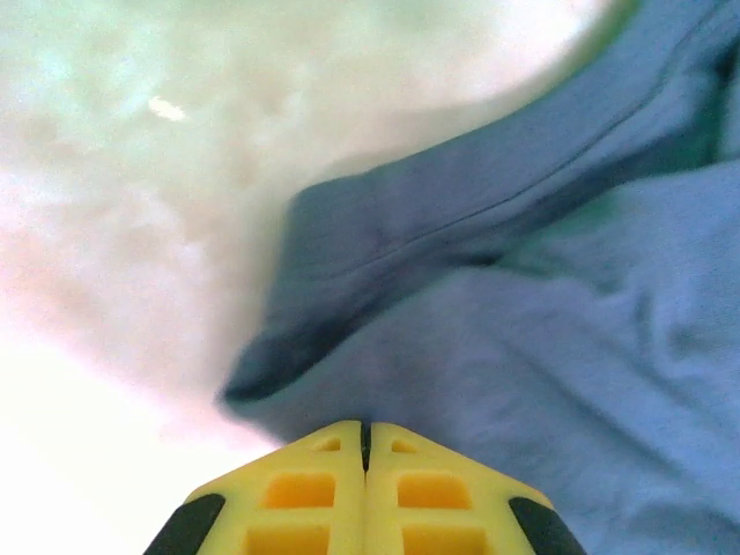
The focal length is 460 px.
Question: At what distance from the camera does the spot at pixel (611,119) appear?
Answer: Looks like 112 mm.

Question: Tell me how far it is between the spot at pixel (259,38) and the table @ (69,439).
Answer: I get 99 mm.

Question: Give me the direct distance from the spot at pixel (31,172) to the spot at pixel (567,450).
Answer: About 136 mm apart.

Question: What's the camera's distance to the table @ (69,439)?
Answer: It's about 99 mm away.

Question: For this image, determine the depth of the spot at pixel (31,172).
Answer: Depth: 94 mm.

